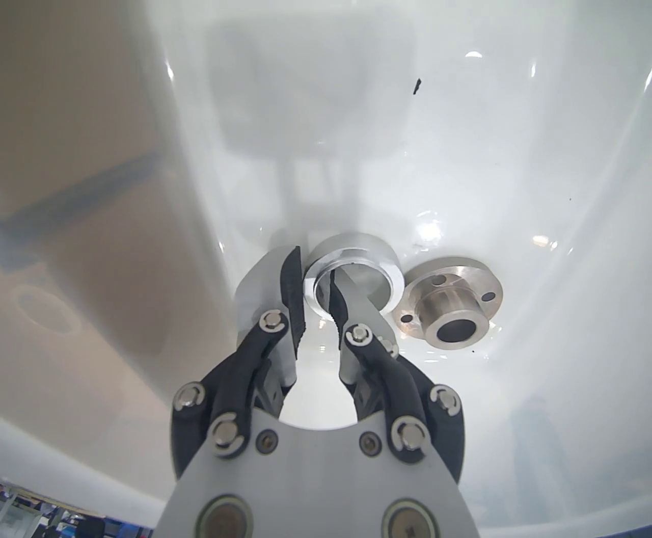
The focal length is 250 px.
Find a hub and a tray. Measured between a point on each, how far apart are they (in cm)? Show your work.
Hub: at (451, 311), depth ≈ 11.0 cm
Tray: at (459, 128), depth ≈ 8.4 cm
Gap across the image ≈ 7.0 cm
Depth gap = 11.0 - 8.4 = 2.6 cm
Straight-line distance = √(gap across the image² + depth gap²) = √(7.0² + 2.6²) = 7.5 cm
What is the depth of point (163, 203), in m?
0.093
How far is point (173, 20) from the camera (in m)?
0.069
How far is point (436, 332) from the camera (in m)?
0.119
